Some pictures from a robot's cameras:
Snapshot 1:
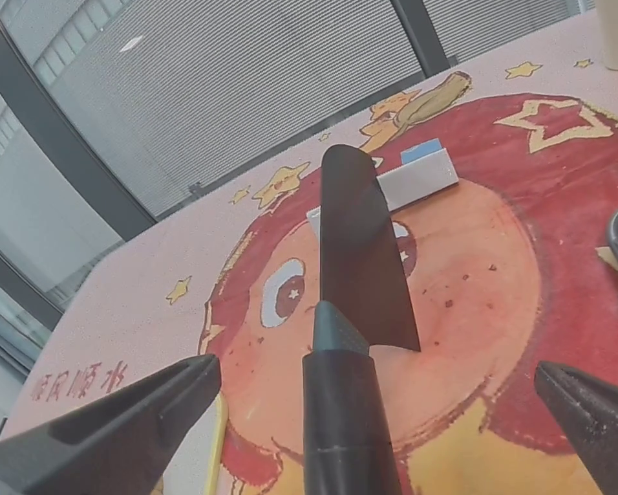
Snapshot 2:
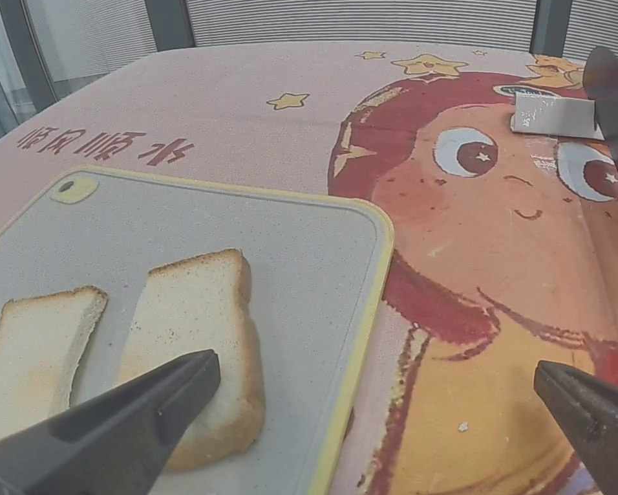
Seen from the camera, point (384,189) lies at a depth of 17 cm.
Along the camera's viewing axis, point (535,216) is 14 cm out.
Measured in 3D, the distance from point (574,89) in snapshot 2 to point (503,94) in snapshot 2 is 9 cm.
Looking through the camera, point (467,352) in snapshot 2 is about 10 cm away.
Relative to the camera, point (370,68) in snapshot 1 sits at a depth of 101 cm.
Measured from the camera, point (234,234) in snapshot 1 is 38 cm away.
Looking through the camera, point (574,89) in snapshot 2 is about 24 cm away.
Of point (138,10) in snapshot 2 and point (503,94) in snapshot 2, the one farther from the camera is point (138,10) in snapshot 2.
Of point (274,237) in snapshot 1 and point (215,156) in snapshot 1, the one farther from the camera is point (215,156) in snapshot 1.
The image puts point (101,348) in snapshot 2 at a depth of 12 cm.
